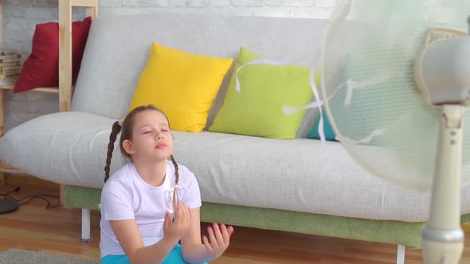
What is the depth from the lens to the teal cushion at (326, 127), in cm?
284.4
